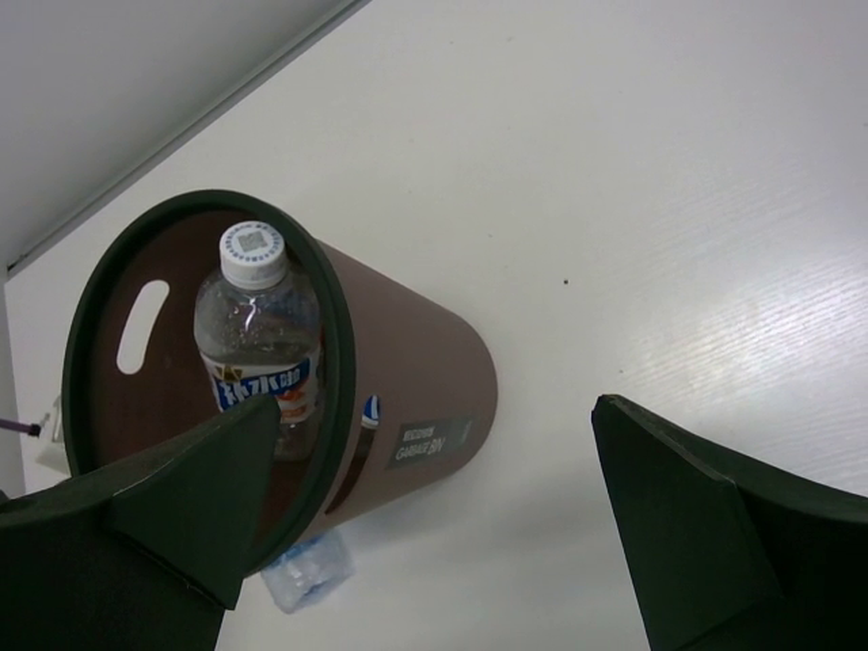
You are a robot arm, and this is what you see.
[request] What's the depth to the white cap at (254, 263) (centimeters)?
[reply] 24.7 cm
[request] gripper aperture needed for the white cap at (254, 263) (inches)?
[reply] 1.1 in
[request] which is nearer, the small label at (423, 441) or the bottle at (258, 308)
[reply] the bottle
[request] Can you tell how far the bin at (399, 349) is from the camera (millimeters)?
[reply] 284 mm
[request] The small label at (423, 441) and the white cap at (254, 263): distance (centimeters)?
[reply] 14.4 cm
